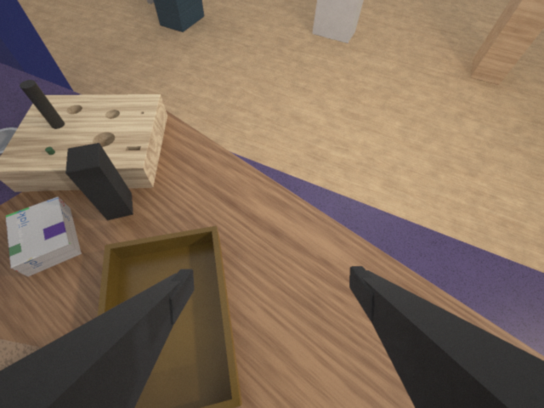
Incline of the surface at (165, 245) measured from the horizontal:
90°
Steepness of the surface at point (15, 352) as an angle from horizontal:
90°
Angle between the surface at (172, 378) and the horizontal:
0°
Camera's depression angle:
57°
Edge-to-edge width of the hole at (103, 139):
2.7 cm
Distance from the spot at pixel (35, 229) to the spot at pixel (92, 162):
11.0 cm
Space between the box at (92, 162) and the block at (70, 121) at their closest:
0.9 cm
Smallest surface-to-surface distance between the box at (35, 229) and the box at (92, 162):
3.6 cm
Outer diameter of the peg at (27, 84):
1.7 cm
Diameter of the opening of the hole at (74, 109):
2.0 cm
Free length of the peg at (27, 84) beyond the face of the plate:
6.1 cm
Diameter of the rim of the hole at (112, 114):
1.9 cm
